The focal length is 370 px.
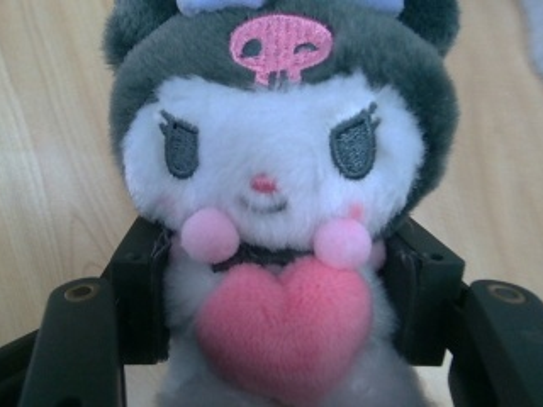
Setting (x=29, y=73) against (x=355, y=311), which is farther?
(x=29, y=73)

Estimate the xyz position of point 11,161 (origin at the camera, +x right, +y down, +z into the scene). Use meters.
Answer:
(-0.154, -0.025, 0.203)

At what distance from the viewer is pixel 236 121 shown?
0.072m

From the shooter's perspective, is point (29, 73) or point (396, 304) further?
point (29, 73)

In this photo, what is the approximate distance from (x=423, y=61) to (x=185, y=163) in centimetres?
4.9

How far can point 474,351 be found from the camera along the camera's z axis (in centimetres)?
6.8

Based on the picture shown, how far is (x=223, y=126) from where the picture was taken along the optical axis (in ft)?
0.237

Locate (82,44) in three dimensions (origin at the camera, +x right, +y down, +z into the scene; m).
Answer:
(-0.114, -0.096, 0.211)

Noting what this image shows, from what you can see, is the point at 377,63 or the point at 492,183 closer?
the point at 377,63

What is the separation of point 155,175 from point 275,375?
4.6 centimetres

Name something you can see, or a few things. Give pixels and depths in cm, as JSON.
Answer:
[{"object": "plush", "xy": [270, 195], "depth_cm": 7.3}]

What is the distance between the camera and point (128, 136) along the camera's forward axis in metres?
0.075

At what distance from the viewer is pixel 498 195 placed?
0.708ft

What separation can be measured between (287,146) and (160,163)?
0.027 m

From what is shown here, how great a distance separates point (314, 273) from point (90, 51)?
208 millimetres

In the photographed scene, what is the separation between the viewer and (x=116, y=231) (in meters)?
0.203

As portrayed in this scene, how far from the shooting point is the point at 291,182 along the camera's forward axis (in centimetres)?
7.2

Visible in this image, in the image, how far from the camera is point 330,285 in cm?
7.2
